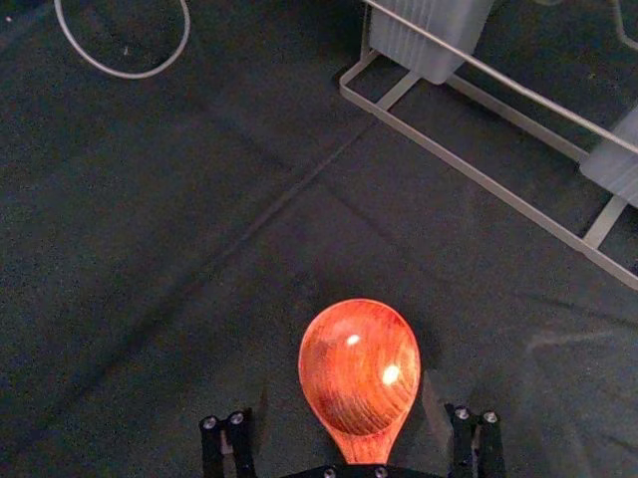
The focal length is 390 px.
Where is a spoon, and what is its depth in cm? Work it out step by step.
Location: (359, 369)
Opposite edges: (299, 381), (420, 381)
Size in the image = 420 − 299 = 121 px
Physical size ≈ 5.8 cm
Distance = focal length × physical size ÷ size in the image = 390 × 5.8 ÷ 121 = 18.7 cm
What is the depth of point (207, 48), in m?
0.320
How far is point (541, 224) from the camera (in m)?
0.250
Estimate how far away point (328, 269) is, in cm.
24.4
